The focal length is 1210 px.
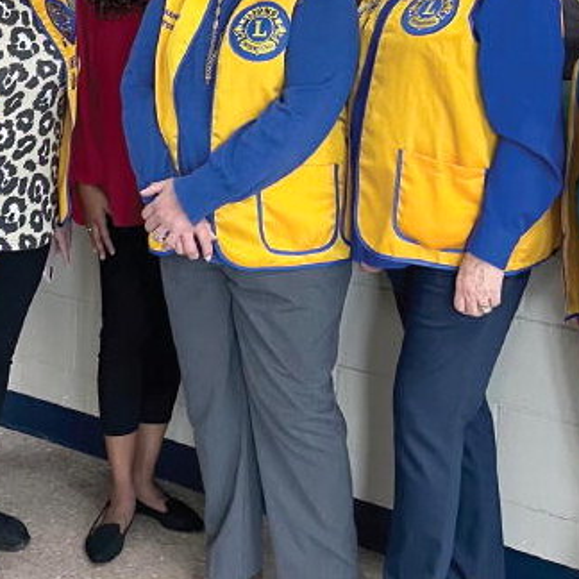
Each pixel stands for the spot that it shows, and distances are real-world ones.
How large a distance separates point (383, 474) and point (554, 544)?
0.40 m

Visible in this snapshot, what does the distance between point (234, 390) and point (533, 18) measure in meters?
0.89

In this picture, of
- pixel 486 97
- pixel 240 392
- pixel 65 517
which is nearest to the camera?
pixel 486 97

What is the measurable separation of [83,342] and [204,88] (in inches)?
49.5

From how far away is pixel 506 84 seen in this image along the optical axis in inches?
73.8

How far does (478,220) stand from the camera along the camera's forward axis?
1957mm

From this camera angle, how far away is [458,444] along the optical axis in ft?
6.88

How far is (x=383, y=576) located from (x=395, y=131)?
90 cm

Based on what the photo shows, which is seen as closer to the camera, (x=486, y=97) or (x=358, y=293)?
(x=486, y=97)

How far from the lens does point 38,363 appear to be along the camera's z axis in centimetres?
327

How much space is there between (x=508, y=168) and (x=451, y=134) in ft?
0.36

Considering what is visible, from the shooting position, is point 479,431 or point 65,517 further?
point 65,517

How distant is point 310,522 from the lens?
2.25m

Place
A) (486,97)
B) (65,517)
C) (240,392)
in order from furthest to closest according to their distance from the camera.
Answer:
(65,517), (240,392), (486,97)

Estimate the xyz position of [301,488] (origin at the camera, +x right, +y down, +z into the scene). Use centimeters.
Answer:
(2, 36, 223)

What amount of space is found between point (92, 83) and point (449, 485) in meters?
1.09

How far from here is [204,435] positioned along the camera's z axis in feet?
7.66

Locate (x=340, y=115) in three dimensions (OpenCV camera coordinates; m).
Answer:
(0.09, -0.30, 2.06)

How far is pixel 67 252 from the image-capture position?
2.62m

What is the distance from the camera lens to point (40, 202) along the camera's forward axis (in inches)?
96.0

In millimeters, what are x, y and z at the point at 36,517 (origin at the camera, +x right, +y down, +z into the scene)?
(-582, 522, 2846)

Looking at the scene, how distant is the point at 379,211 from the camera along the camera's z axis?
2047 mm
